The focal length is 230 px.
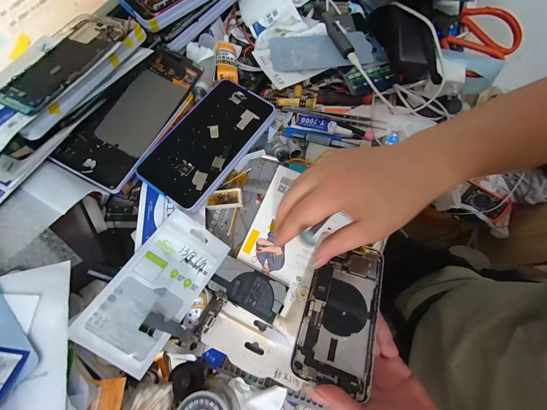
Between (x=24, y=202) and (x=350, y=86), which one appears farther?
(x=350, y=86)

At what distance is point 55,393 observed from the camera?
19.3cm

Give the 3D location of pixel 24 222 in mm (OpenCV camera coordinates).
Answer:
(-271, 19, 254)

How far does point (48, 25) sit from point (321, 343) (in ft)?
1.605

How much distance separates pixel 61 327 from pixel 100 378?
0.202ft

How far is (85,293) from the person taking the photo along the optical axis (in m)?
0.260

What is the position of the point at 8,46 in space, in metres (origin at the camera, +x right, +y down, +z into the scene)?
(-0.305, -0.183, 0.269)

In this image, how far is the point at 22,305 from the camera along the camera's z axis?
21.4cm

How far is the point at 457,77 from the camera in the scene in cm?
35.9

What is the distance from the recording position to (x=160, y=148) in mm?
314

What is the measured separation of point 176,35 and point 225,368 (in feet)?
1.486

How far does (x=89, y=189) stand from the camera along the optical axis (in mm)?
287

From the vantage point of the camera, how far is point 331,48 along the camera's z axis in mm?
363

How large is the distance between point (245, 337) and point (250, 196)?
0.556 feet

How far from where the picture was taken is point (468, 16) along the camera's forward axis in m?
0.386

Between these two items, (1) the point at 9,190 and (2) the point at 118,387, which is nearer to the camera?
(2) the point at 118,387

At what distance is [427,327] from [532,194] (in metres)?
0.761

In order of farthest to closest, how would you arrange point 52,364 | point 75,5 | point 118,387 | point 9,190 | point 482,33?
point 482,33 > point 75,5 > point 9,190 > point 118,387 > point 52,364

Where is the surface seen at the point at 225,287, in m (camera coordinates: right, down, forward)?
(-0.056, 0.096, 0.270)

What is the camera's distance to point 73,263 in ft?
0.772

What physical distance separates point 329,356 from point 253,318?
3.48 inches

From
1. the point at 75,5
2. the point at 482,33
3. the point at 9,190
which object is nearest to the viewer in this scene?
the point at 9,190

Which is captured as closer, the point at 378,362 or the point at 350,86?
the point at 378,362
